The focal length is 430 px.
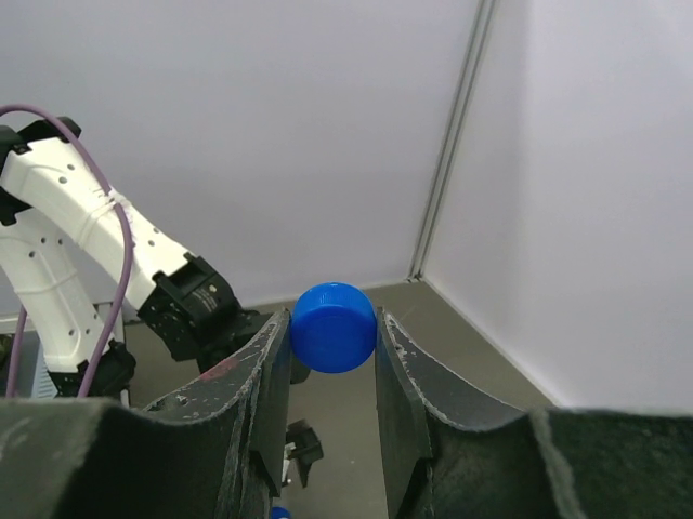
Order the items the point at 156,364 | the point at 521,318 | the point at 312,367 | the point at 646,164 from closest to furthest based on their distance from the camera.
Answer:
the point at 312,367, the point at 646,164, the point at 156,364, the point at 521,318

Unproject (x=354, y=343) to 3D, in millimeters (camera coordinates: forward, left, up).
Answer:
(138, -3, -26)

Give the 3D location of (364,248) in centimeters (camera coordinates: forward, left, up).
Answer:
(107.0, -4.5, 3.8)

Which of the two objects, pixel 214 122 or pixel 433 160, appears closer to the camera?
pixel 214 122

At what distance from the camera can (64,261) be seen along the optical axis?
481 millimetres

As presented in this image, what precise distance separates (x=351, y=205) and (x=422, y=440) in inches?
36.82

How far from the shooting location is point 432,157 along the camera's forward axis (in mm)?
1015

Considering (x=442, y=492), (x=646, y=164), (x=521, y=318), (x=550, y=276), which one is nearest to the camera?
(x=442, y=492)

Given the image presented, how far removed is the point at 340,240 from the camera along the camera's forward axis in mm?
1025

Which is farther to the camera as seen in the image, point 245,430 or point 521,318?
point 521,318

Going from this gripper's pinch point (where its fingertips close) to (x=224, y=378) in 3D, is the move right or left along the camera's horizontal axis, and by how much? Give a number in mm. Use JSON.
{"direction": "left", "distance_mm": 22}

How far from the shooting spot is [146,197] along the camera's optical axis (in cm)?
77.4

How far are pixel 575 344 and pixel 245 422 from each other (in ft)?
2.81

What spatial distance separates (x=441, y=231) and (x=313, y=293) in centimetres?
99.1

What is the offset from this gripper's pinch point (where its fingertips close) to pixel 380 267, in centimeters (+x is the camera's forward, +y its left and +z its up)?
(98.0, -9.4, 0.8)

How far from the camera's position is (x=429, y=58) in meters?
0.88

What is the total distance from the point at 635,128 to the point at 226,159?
0.70m

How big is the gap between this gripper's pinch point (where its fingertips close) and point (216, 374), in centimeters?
6.3

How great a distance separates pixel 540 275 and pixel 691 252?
0.849 ft

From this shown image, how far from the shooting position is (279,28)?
72.4 centimetres

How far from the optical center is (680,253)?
0.62 meters

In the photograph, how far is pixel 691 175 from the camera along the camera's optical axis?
0.60 meters

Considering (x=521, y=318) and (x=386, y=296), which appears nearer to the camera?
(x=521, y=318)

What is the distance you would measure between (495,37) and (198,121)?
24.74 inches

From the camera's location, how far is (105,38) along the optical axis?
62.7 centimetres

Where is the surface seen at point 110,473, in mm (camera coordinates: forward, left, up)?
(33, 19, -17)

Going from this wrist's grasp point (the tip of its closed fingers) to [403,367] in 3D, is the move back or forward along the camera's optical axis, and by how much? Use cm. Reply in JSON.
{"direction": "back", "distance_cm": 5.4}
